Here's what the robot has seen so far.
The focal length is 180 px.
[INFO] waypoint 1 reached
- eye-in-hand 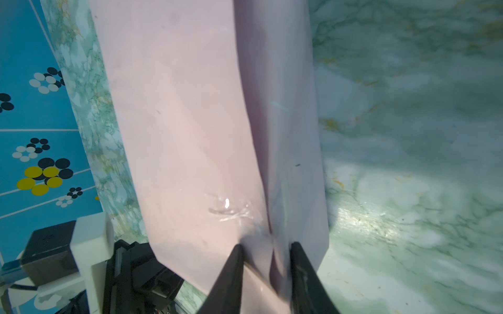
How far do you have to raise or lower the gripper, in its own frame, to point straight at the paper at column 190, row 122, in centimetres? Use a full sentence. In the gripper's frame, the paper at column 190, row 122's up/down displacement from the approach line is 6.4 cm up.
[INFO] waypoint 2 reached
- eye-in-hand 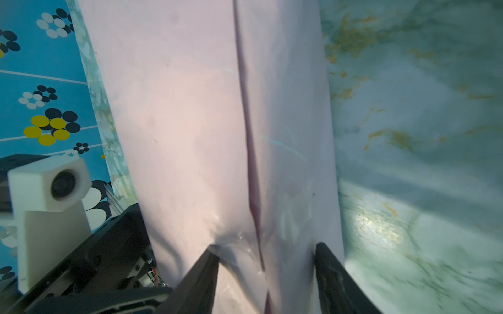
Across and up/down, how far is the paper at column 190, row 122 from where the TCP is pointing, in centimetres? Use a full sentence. Aligning the claw with the paper at column 190, row 122 in the end effector's frame takes 2.9 cm to the left and 6.6 cm up.
